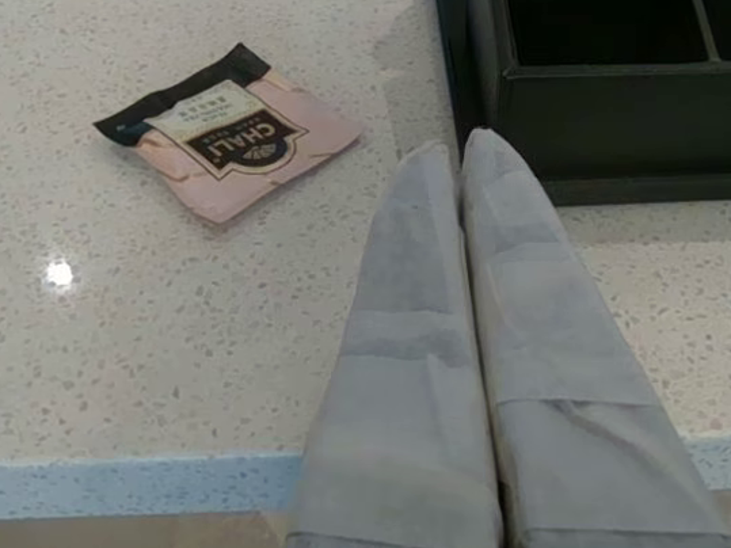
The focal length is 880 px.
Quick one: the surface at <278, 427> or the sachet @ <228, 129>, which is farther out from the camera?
The sachet @ <228, 129> sits farther back.
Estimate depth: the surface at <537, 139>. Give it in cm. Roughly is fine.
31 centimetres or so.
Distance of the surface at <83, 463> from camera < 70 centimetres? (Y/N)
Y
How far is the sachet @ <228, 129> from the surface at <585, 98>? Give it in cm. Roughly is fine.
~16 centimetres
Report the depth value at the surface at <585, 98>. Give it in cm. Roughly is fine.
Depth: 30 centimetres.
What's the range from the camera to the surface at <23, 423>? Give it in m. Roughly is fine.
Around 0.31 metres.
